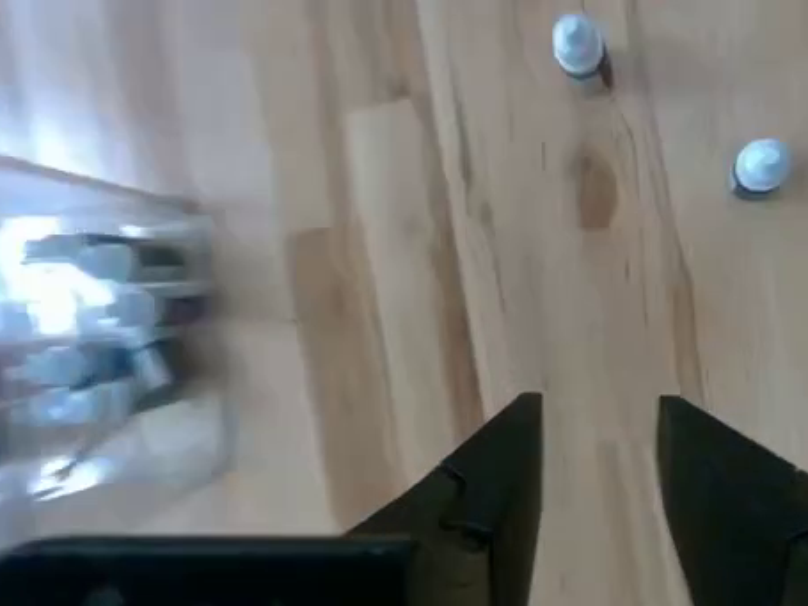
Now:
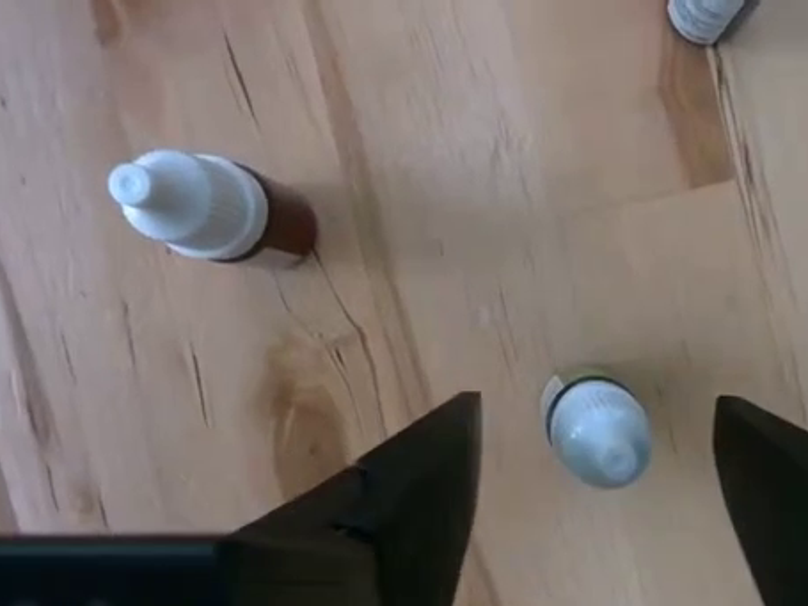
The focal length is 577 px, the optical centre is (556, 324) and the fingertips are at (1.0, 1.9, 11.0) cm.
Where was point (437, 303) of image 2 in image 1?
[674, 115]
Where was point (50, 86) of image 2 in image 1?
out of view
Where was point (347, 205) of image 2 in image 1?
[628, 59]
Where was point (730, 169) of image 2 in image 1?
out of view
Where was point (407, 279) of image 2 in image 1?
[658, 102]
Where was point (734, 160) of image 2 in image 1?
out of view
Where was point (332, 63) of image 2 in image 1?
out of view
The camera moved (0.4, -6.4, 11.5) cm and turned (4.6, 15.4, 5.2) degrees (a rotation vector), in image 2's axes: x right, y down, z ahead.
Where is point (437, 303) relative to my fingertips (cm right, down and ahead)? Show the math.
In image 1: (674, 115)
Lens distortion: small
With the camera's turn undone = (674, 115) rotated by (-4.6, -15.4, -5.2) degrees = (500, 166)
Disparity in y = 166 - 303 = -137 px
Pixels from centre = 166 - 324 = -158 px
Depth = (focal length * move down - pixels from centre * move ahead) / disparity = (577 * (-6.4) - (-158) * 11.5) / (-137) = (-3692.8 - (-1817)) / (-137) = -1875.8 / (-137) = 13.7 cm
Right of the camera = (x - centre x) * depth / focal length = (437 - 556) * 13.7 / 577 = -2.8 cm
Down from the camera = (y - centre y) * depth / focal length = (303 - 324) * 13.7 / 577 = -0.5 cm
From the fingertips = (right, down, depth) - fingertips = (-2.8, -0.5, 13.7) - (1.0, 1.9, 11.0) = (-3.8, -2.4, 2.7) cm
Is that point where the fingertips would close? no
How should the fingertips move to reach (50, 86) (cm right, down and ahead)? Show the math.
In image 1: out of view, so can't triangulate
Estimated depth ~ 12.7 cm
Right of the camera ~ -11.3 cm
Down from the camera ~ -5.3 cm
From the fingertips = (right, down, depth) - fingertips = (-11.3, -5.3, 12.7) - (1.0, 1.9, 11.0) = (-12.3, -7.2, 1.7) cm
Is that point where the fingertips would close? no
